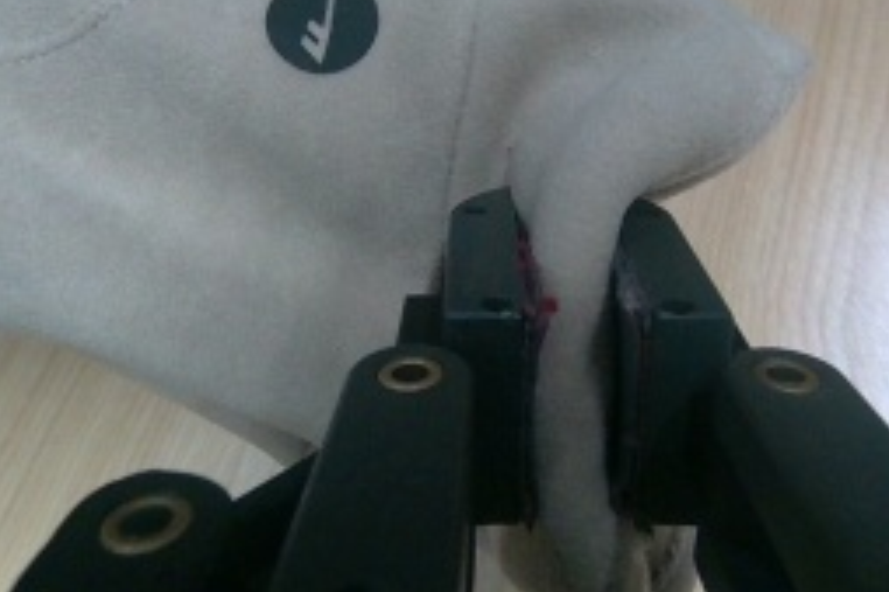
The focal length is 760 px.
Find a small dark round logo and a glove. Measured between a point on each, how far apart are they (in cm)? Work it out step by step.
Small dark round logo: at (320, 12), depth: about 12.2 cm
Glove: at (145, 78), depth: about 11.9 cm
Gap across the image: about 2.9 cm
Depth gap = 12.2 - 11.9 = 0.3 cm
Straight-line distance = sqrt(gap across the image^2 + depth gap^2) = sqrt(2.9^2 + 0.3^2) = 2.9 cm
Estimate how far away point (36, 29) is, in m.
0.121
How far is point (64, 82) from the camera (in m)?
0.118
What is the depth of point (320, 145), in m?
0.112
